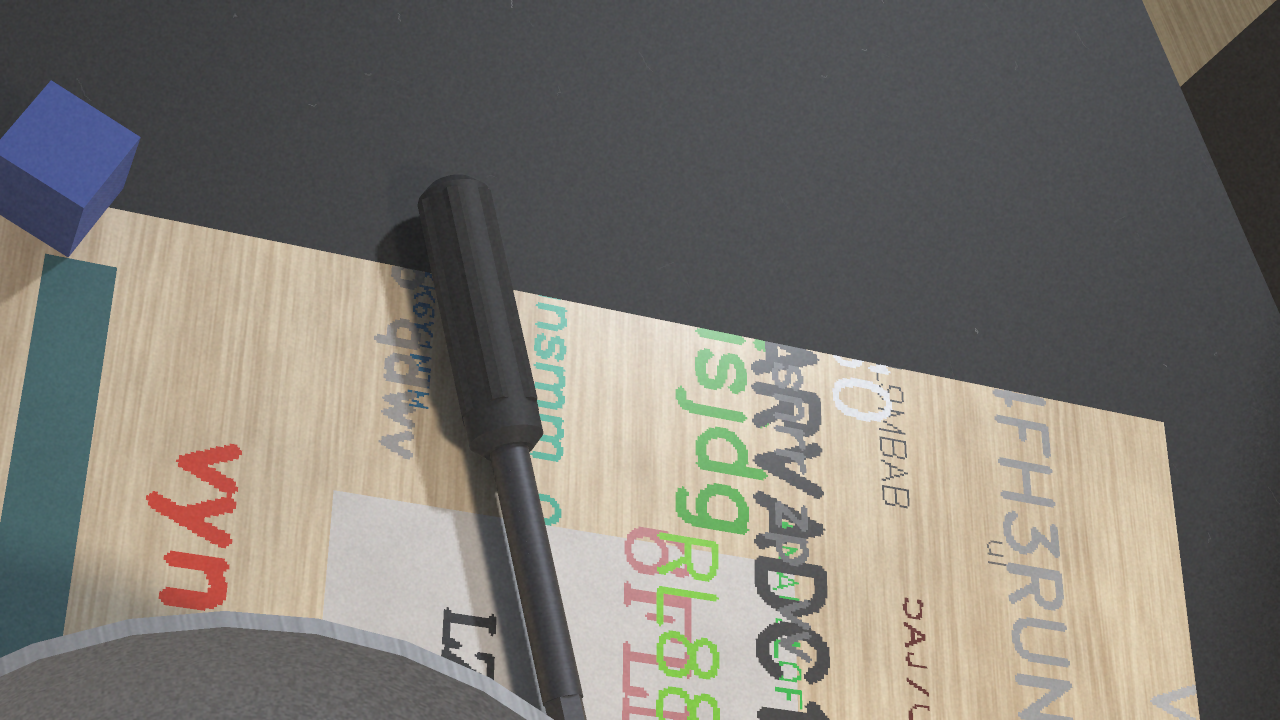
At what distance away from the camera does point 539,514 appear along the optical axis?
46.7 centimetres

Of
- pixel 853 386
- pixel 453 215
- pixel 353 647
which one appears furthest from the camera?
pixel 853 386

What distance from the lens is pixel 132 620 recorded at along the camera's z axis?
35.8 centimetres

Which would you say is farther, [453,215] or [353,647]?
[453,215]

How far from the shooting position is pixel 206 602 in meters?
0.442

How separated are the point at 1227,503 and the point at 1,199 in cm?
33.4

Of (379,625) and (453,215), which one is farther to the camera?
(453,215)

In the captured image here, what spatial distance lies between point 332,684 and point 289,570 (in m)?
0.072

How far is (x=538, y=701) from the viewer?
1.516ft

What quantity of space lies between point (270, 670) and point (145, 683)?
2.3 centimetres

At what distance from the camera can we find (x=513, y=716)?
380 mm

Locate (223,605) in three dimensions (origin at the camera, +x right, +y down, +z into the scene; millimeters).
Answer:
(-91, 53, 443)

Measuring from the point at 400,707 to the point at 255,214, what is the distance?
0.150 metres

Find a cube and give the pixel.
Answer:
(62,167)

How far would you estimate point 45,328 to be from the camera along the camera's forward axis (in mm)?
455

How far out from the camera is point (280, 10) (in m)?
0.517

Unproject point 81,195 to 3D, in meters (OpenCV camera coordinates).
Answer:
(-0.122, -0.036, 0.447)

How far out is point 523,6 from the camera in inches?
21.55
